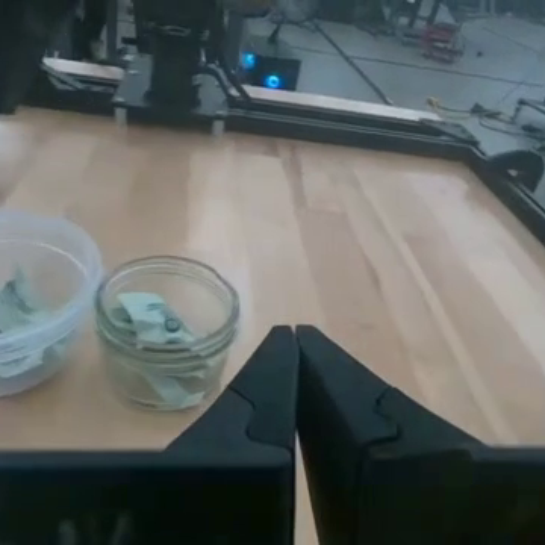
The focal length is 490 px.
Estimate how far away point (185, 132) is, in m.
0.54
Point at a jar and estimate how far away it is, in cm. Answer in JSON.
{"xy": [165, 353], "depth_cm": 22.8}
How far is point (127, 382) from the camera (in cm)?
23.9
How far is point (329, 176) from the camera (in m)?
0.51
